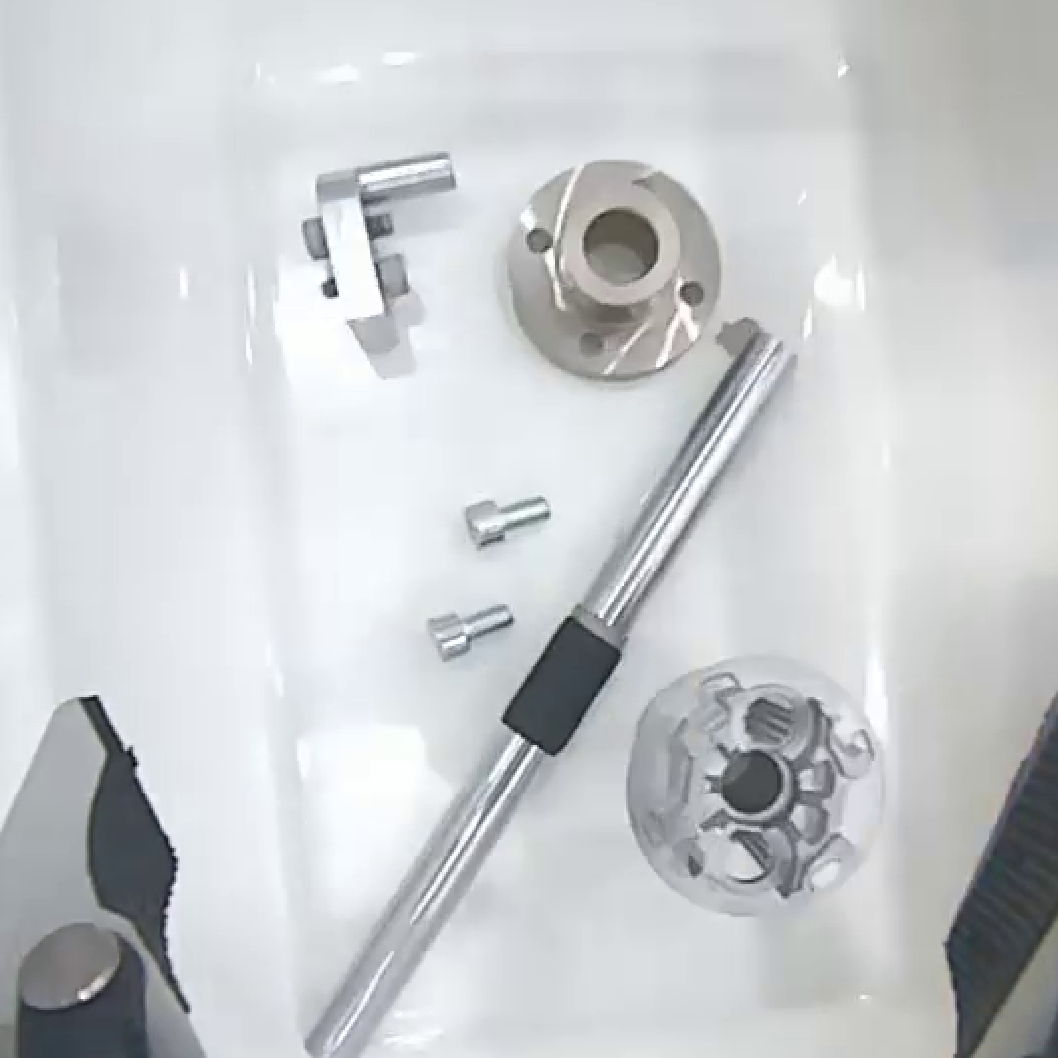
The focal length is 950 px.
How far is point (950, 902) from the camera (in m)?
0.25
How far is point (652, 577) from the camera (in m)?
0.26
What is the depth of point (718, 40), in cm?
25.5
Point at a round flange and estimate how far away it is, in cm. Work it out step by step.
Position in the image: (617, 250)
Edges: (614, 161), (614, 379)
Size in pixels = 379 − 161 = 218 px
Actual size ≈ 5.7 cm
Distance = focal length × actual size / size in pixels = 950 × 5.7 / 218 = 24.8 cm
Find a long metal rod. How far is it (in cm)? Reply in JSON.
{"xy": [466, 831], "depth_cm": 25.9}
